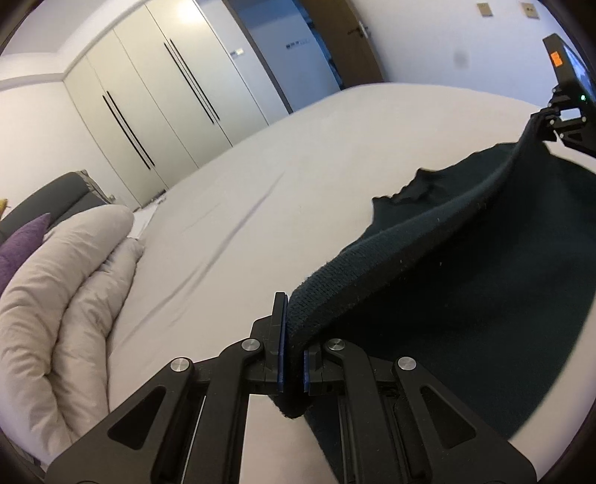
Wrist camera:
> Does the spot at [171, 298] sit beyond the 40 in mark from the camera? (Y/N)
N.
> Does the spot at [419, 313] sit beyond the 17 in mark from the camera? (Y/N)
N.
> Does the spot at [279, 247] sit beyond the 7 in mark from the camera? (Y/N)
Y.
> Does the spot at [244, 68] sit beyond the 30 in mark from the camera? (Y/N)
Y.
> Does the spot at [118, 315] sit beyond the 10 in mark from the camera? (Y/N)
Y.
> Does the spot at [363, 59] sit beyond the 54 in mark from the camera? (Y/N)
Y.
